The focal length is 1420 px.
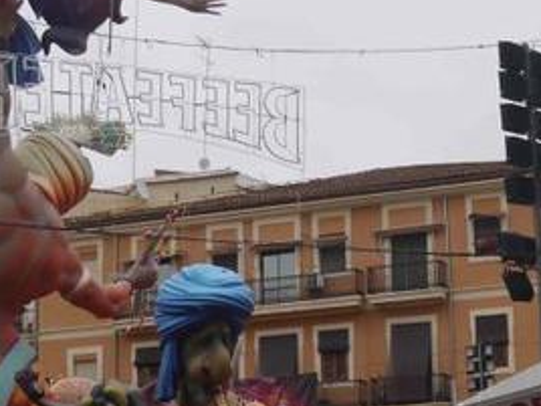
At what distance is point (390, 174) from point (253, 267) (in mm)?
5722

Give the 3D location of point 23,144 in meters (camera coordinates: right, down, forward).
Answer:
(-4.44, -1.03, 26.58)

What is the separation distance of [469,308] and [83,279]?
816 inches

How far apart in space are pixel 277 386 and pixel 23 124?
52.6 feet

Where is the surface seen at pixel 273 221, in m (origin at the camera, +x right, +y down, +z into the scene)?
(0.12, 0.63, 48.50)

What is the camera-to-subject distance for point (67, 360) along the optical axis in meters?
50.4

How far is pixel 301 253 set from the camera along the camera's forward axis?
48.4 metres

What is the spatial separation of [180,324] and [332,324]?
20.3m

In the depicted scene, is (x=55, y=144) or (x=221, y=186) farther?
(x=221, y=186)

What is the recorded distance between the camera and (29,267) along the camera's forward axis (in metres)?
26.0

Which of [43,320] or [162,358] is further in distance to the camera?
[43,320]

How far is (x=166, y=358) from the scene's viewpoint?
27760mm

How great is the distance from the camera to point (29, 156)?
86.8 feet

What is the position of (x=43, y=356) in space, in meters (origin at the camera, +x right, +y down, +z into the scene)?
(-7.90, 5.40, 50.65)

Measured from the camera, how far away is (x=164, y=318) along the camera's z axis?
2787 centimetres

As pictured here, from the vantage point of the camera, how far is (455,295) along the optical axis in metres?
45.8

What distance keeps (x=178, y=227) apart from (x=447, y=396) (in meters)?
10.5

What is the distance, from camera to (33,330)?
50404 mm

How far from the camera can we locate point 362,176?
49527 millimetres

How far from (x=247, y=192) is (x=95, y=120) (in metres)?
24.2
